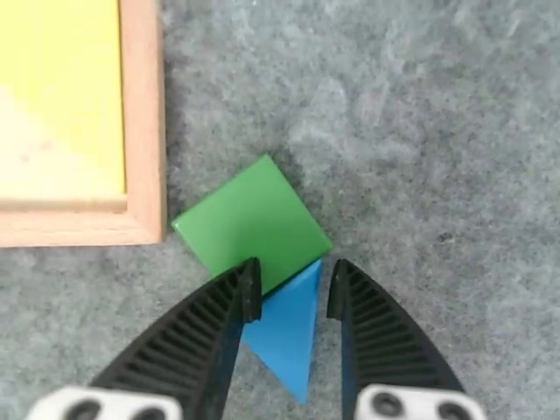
does pixel 533,310 sit further than 10cm away from the lens
(1) Yes (2) No

1

What's the z-distance of pixel 396,83 from the camera?
(1) 20.9cm (2) 12.6cm

2

What's the z-distance of pixel 395,80 from the camera?
(1) 5.9cm (2) 12.6cm

2

camera to pixel 409,279 distance pls
(1) 9.1cm (2) 4.2cm (3) 13.3cm (4) 6.2cm

3

Camera-to-pixel 80,301 range?
(1) 12.5cm (2) 21.2cm

1

distance from camera to pixel 191,174?
(1) 12.4cm (2) 5.9cm

1

